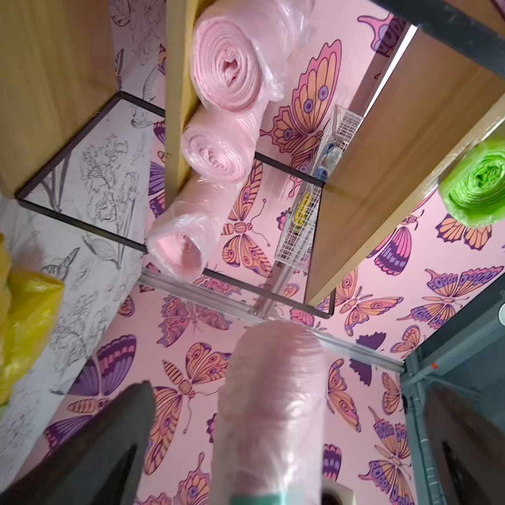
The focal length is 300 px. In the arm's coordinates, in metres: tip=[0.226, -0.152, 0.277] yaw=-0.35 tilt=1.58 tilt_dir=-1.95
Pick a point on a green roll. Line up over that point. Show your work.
Green roll: pixel (494, 179)
Spot straight below the gripper: left of the image
Error right in the image ≈ 0.075 m
Error up in the image ≈ -0.125 m
Image right, in the arm's axes = (cos(yaw), sin(yaw)) = (cos(-0.35), sin(-0.35)) = (0.939, -0.343)
Image up, in the arm's axes = (-sin(yaw), cos(yaw)) = (0.343, 0.939)
Move = error right × image right + error up × image up = 0.075 × (0.939, -0.343) + (-0.125) × (0.343, 0.939) = (0.028, -0.143) m
New position = tip + move = (0.226, -0.152) + (0.028, -0.143) = (0.254, -0.295) m
Length of the move = √(0.028² + (-0.143)²) = 0.146 m
Lined up already (within 0.02 m)? 0.146 ≥ 0.02, so no
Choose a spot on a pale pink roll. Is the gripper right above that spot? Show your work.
Pale pink roll: pixel (251, 29)
Spot straight below the gripper: left of the image
Error right in the image ≈ 0.085 m
Error up in the image ≈ -0.129 m
Image right, in the arm's axes = (cos(yaw), sin(yaw)) = (cos(-0.35), sin(-0.35)) = (0.939, -0.343)
Image up, in the arm's axes = (-sin(yaw), cos(yaw)) = (0.343, 0.939)
Move = error right × image right + error up × image up = 0.085 × (0.939, -0.343) + (-0.129) × (0.343, 0.939) = (0.036, -0.150) m
New position = tip + move = (0.226, -0.152) + (0.036, -0.150) = (0.262, -0.302) m
Length of the move = √(0.036² + (-0.150)²) = 0.154 m
Lined up (within 0.02 m)? 0.154 ≥ 0.02, so no
